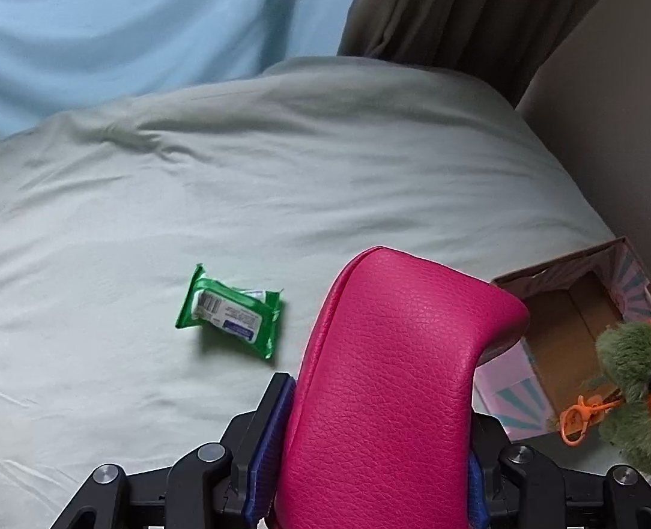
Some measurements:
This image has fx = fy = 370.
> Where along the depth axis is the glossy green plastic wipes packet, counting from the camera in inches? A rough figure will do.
Approx. 14 inches.
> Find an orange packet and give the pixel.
Orange packet not visible.
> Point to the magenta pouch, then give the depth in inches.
(x=390, y=403), 3 inches
